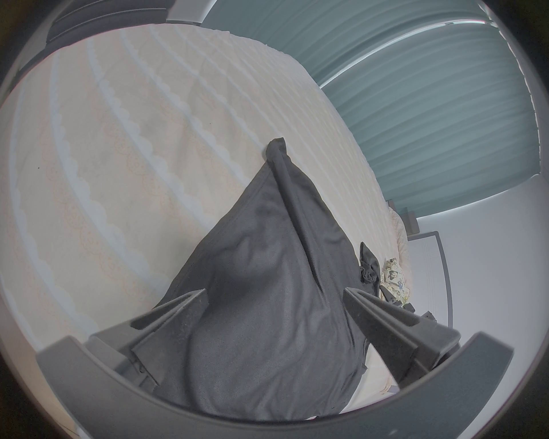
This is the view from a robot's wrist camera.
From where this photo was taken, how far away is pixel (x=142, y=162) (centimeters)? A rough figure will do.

Around 11 centimeters.

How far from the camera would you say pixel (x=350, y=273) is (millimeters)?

308 millimeters, roughly.

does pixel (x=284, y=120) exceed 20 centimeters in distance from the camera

yes

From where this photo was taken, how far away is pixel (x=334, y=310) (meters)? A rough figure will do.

Somewhere near 0.25 meters.

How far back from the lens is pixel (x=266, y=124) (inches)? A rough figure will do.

That's 10 inches.

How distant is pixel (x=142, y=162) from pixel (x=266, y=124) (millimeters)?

About 230 millimeters apart.

